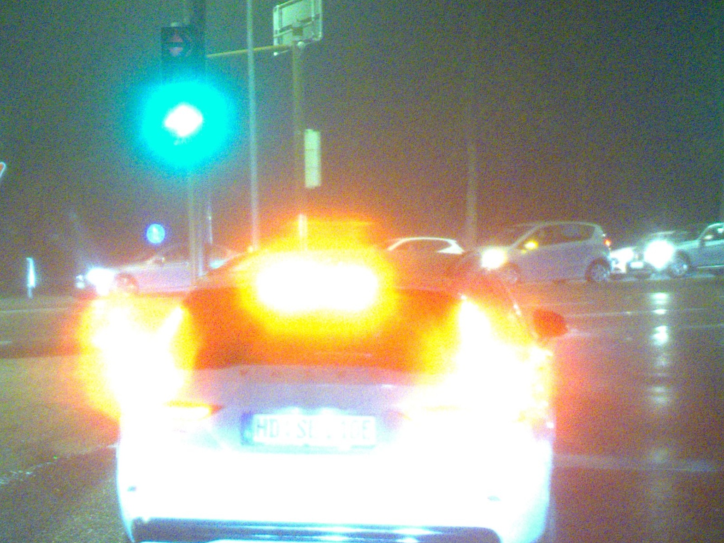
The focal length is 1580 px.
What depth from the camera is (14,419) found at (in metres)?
12.0

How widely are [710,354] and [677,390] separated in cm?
315

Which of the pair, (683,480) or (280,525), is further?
(683,480)

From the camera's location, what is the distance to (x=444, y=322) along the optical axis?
6050mm

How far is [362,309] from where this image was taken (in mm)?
6034

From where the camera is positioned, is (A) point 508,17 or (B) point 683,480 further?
(A) point 508,17

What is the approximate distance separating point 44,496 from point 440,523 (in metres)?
3.93

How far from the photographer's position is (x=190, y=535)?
238 inches

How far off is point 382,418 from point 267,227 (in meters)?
25.7

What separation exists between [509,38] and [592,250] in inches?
699

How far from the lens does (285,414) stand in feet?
19.7

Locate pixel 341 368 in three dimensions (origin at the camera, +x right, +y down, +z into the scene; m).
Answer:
(-0.08, 0.37, 6.05)

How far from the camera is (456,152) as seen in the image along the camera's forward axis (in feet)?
168

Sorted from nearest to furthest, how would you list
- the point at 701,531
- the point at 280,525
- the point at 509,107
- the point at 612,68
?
1. the point at 280,525
2. the point at 701,531
3. the point at 509,107
4. the point at 612,68

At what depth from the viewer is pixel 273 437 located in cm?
598

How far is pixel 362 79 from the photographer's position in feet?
213

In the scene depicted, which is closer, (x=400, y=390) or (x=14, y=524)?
(x=400, y=390)

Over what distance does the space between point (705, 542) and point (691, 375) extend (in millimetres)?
8414

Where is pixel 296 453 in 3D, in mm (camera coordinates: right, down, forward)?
(-248, 684, 5967)

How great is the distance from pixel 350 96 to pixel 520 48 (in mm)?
10762

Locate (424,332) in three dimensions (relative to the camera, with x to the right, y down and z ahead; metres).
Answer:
(0.27, 0.26, 6.90)

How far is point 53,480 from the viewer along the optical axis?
32.4 ft

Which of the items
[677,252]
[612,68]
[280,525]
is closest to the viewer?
[280,525]
